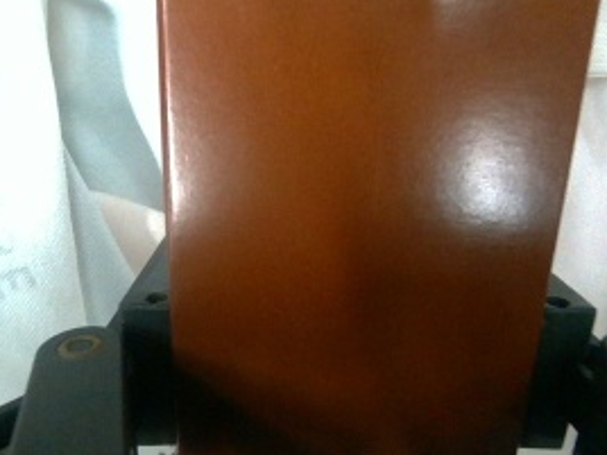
Between the surface at (417, 410) and the box at (370, 225), how far is it? 30 millimetres
Depth to the surface at (168, 7), please. 62 millimetres
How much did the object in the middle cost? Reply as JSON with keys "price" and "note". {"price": null, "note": "The price can't be told from the photo."}
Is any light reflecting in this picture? Yes, there are bright reflections on the glossy brown surface.
In this picture, how far from the camera is the box at (370, 225)? 69 millimetres
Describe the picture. A glossy reddish-brown, box-like object fills the middle of the view between black gripper parts, with whitish fabric behind it.
